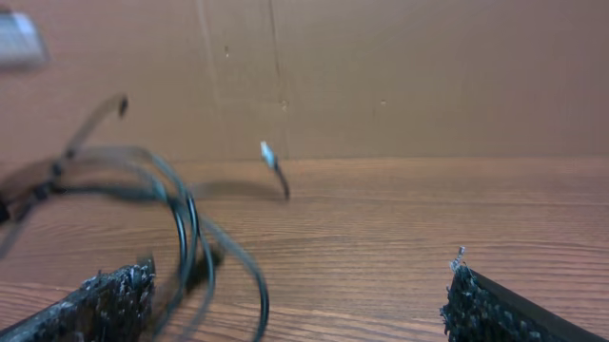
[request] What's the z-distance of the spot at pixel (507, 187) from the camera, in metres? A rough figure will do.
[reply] 0.47
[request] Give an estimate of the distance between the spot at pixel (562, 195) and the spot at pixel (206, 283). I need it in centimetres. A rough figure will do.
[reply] 50
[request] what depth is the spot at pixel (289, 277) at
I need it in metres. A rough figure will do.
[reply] 0.35
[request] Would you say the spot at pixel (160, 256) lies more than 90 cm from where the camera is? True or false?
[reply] false
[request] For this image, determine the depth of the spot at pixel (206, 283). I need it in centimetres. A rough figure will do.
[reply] 36
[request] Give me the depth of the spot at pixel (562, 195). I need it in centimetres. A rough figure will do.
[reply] 44
